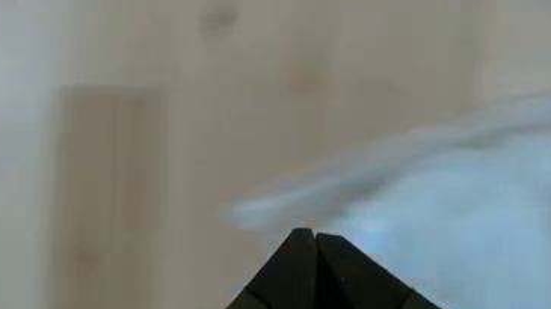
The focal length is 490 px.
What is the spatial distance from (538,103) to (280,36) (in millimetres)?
76

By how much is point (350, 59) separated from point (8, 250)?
136mm

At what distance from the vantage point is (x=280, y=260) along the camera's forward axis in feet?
0.285

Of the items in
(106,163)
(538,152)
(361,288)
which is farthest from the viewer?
(106,163)

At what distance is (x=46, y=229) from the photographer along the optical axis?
169 mm

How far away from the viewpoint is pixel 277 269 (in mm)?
83

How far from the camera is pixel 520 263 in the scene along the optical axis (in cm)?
14.0

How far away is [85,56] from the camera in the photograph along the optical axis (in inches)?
6.45

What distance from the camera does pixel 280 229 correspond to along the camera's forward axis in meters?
0.153

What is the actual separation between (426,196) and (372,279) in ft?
0.237

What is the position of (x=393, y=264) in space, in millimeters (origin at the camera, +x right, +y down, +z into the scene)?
(35, 33, 147)

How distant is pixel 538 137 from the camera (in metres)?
0.138

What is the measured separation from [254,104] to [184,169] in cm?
3.1

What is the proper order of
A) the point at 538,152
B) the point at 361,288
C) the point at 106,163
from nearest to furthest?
the point at 361,288 < the point at 538,152 < the point at 106,163

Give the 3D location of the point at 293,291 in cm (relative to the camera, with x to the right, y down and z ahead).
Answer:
(0.3, 2.1, 7.4)

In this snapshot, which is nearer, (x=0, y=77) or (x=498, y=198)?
(x=498, y=198)

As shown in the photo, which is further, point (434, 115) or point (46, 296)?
point (46, 296)

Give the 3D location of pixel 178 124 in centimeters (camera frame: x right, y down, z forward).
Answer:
(-3.1, -1.0, 15.8)

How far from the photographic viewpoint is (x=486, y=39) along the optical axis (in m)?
0.139

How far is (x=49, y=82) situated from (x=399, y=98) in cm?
11.6

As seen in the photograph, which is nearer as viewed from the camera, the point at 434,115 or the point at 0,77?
the point at 434,115

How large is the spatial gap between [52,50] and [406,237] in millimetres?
131

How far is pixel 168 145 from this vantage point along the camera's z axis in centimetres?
15.9
